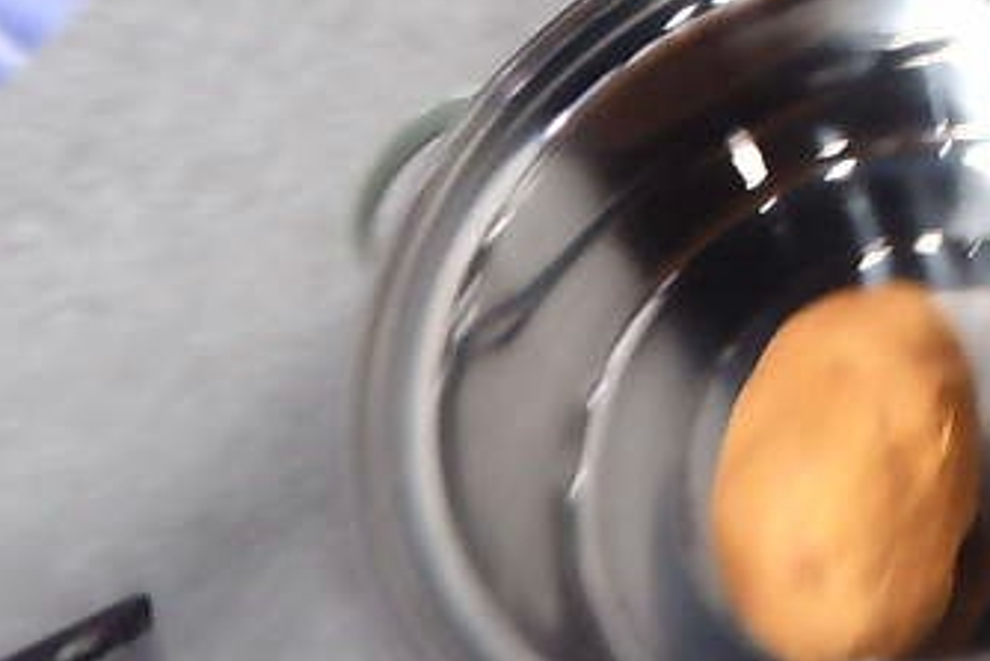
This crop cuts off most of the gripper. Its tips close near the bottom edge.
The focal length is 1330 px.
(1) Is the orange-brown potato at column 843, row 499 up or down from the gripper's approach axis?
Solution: down
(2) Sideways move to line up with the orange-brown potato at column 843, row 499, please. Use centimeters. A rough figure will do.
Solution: 5 centimeters to the right
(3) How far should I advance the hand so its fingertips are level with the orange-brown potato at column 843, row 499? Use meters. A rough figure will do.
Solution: 0.15 meters
